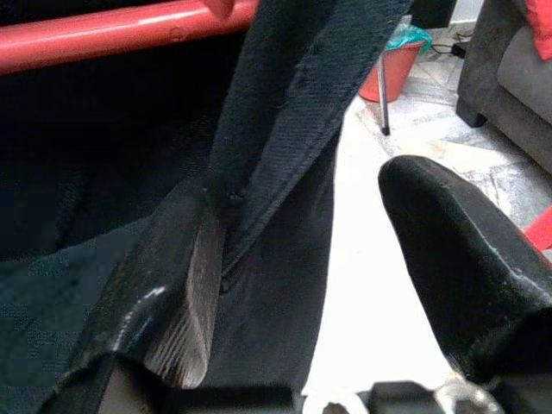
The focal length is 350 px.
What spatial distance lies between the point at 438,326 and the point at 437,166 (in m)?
0.039

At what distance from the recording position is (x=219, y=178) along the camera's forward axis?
87 millimetres

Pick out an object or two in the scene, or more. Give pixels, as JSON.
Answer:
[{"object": "red hanger bar", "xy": [129, 30]}]

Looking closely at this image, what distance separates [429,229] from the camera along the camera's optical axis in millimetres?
75

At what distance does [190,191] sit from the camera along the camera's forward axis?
0.081 meters

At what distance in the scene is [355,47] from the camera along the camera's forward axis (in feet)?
0.256

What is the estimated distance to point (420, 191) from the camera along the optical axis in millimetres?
79

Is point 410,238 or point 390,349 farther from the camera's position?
point 390,349

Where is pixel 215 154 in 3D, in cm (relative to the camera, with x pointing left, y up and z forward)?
(1.6, 1.3, 9.1)

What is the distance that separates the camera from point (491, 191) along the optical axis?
1031 mm

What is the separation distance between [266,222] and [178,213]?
27 millimetres

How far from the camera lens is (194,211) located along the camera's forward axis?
0.242 feet

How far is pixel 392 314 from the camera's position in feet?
2.629

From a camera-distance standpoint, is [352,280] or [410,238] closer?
[410,238]

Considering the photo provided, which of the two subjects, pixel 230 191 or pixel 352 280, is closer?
pixel 230 191

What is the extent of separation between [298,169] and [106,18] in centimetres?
7.0

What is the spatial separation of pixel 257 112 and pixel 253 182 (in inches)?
0.69

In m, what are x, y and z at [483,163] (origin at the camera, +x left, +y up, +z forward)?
(-0.658, 0.128, 1.116)
